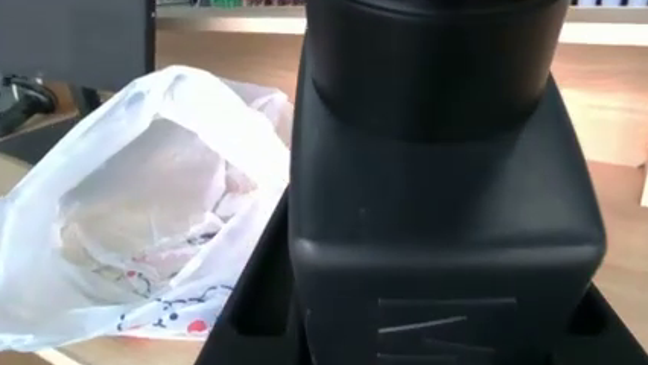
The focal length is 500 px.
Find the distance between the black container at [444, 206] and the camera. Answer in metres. 0.058 metres
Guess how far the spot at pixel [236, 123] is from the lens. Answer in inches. 19.7 inches
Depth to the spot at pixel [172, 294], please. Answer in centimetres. 38.0 centimetres
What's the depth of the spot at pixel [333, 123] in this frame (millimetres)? 66 millimetres
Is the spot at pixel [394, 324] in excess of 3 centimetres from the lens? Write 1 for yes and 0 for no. 1
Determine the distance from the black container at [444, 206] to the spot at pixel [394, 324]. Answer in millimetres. 18 millimetres
